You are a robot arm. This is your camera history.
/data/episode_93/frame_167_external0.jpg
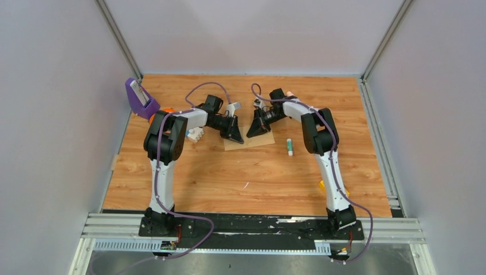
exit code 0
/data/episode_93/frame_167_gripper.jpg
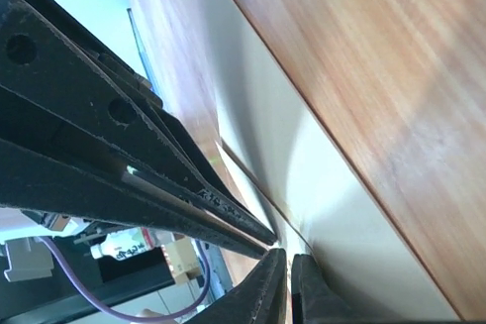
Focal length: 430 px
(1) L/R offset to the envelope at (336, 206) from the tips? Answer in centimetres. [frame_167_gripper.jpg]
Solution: 1.4 cm right
